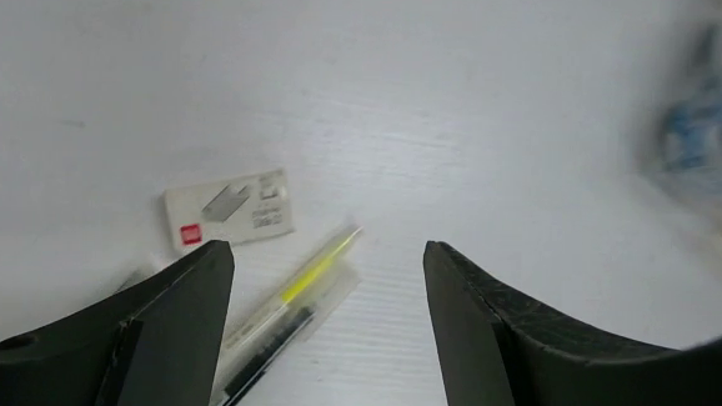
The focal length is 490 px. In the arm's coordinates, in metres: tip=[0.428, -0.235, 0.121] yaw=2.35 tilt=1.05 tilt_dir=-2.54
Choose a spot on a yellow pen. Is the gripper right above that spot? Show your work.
Yellow pen: at (307, 280)
Where the gripper would land: (277, 255)
Offset right in the picture ~ 0.016 m
Offset up in the picture ~ -0.013 m
Picture right, in the arm's axes = (cos(yaw), sin(yaw)) = (cos(2.35), sin(2.35)) = (-0.703, 0.711)
Picture up, in the arm's axes = (-sin(yaw), cos(yaw)) = (-0.711, -0.703)
Move = offset right * picture right + offset up * picture up = 0.016 * (-0.703, 0.711) + (-0.013) * (-0.711, -0.703) = (-0.002, 0.021) m
Target = tip + move = (0.428, -0.235) + (-0.002, 0.021) = (0.426, -0.214) m
Length of the move = sqrt((-0.002)**2 + 0.021**2) = 0.021 m
Lined up (within 0.02 m)? 0.021 >= 0.02, so no
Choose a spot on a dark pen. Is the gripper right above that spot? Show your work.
Dark pen: at (257, 356)
Where the gripper would land: (277, 255)
Offset right in the picture ~ -0.008 m
Offset up in the picture ~ -0.048 m
Picture right, in the arm's axes = (cos(yaw), sin(yaw)) = (cos(2.35), sin(2.35)) = (-0.703, 0.711)
Picture up, in the arm's axes = (-sin(yaw), cos(yaw)) = (-0.711, -0.703)
Move = offset right * picture right + offset up * picture up = -0.008 * (-0.703, 0.711) + (-0.048) * (-0.711, -0.703) = (0.040, 0.028) m
Target = tip + move = (0.428, -0.235) + (0.040, 0.028) = (0.468, -0.207) m
Length of the move = sqrt(0.040**2 + 0.028**2) = 0.049 m
Lined up (within 0.02 m)? 0.049 >= 0.02, so no
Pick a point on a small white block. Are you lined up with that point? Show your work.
Small white block: at (230, 211)
Where the gripper would land: (277, 255)
Offset right in the picture ~ -0.023 m
Offset up in the picture ~ 0.020 m
Picture right, in the arm's axes = (cos(yaw), sin(yaw)) = (cos(2.35), sin(2.35)) = (-0.703, 0.711)
Picture up, in the arm's axes = (-sin(yaw), cos(yaw)) = (-0.711, -0.703)
Move = offset right * picture right + offset up * picture up = -0.023 * (-0.703, 0.711) + 0.020 * (-0.711, -0.703) = (0.002, -0.030) m
Target = tip + move = (0.428, -0.235) + (0.002, -0.030) = (0.430, -0.265) m
Length of the move = sqrt(0.002**2 + (-0.030)**2) = 0.030 m
Lined up (within 0.02 m)? 0.030 >= 0.02, so no
